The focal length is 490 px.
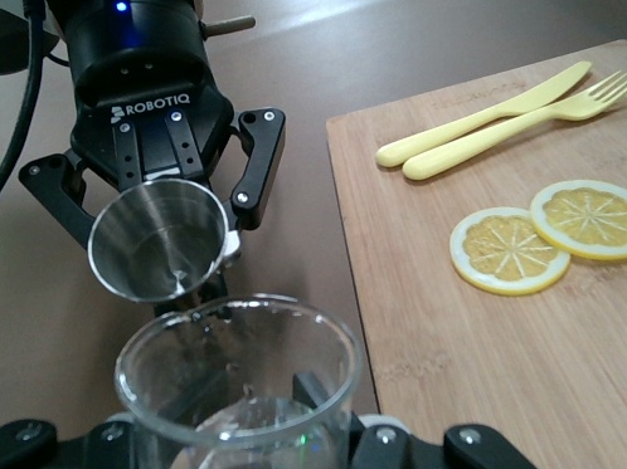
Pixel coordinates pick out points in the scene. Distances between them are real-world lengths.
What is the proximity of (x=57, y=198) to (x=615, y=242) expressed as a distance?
26.0 cm

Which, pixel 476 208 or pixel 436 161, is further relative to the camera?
pixel 436 161

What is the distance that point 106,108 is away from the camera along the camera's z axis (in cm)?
22.7

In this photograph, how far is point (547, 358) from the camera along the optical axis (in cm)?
21.2

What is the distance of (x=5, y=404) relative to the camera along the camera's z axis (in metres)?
0.291

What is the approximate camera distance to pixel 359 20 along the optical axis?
1.898 ft

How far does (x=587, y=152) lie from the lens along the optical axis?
0.967ft

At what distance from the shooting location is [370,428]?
11.6cm

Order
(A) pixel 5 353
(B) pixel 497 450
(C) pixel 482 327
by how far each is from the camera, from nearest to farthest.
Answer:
(B) pixel 497 450 → (C) pixel 482 327 → (A) pixel 5 353

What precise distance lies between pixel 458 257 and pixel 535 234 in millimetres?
42

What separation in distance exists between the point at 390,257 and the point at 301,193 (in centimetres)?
11.3

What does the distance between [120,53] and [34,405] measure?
8.37 inches

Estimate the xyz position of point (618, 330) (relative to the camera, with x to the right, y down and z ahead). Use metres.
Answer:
(0.130, 0.041, 0.213)

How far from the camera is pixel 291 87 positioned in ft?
1.632

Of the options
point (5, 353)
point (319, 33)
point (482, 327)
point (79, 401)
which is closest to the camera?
point (482, 327)

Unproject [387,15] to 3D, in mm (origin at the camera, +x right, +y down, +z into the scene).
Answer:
(87, -259, 566)

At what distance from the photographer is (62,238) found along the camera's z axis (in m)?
0.406

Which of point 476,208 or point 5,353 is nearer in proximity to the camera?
point 476,208

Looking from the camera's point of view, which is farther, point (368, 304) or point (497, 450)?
point (368, 304)

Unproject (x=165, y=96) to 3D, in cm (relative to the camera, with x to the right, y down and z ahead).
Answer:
(-7.2, -6.7, 23.1)

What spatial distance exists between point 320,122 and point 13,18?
24.6 cm

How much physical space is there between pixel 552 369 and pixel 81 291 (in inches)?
11.98

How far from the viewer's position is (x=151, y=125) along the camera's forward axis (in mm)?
223
